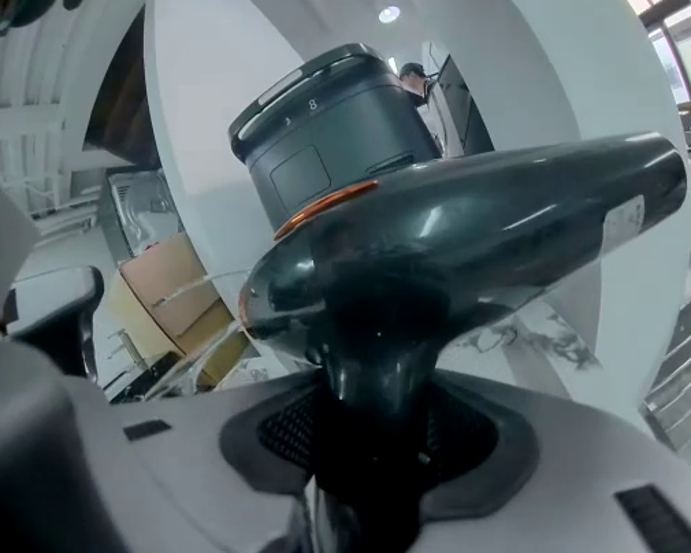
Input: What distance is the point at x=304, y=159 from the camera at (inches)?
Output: Roughly 18.8 inches.
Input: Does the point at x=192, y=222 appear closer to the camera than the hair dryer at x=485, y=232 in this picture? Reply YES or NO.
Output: NO.
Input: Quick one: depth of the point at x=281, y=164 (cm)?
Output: Maybe 50.3 centimeters.
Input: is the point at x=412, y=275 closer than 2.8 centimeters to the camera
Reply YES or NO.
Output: NO.
